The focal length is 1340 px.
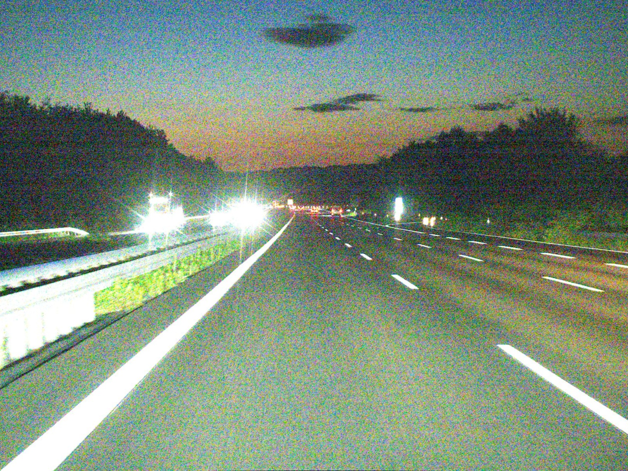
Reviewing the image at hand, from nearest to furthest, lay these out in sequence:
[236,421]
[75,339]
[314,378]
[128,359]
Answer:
[236,421], [314,378], [128,359], [75,339]

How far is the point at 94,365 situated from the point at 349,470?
5985 millimetres

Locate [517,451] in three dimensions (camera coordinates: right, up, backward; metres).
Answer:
(1.31, -1.37, -8.60)

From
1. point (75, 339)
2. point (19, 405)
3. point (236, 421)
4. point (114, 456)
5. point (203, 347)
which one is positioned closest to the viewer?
point (114, 456)

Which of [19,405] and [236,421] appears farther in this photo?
[19,405]

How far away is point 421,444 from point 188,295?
15981 mm

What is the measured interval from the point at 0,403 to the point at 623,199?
227ft

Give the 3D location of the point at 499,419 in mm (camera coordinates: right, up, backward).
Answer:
(1403, -1381, -10174)

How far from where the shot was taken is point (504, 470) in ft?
26.7

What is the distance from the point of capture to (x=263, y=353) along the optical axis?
1476 centimetres

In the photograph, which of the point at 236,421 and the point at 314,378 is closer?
the point at 236,421

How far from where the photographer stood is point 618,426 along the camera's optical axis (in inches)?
383

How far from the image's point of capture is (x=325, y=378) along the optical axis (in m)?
12.5

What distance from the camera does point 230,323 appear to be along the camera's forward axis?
18516mm

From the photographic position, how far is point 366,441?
9108 millimetres

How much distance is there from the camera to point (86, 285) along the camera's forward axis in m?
17.7

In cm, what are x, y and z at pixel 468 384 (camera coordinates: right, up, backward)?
(140, -134, -1222)

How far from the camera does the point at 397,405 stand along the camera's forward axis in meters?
10.9

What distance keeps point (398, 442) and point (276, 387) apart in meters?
2.89

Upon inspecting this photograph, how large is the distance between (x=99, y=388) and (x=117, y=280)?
9179 mm

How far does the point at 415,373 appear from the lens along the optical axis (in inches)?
515

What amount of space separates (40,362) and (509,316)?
8723 millimetres

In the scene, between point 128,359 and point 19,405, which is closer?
point 19,405
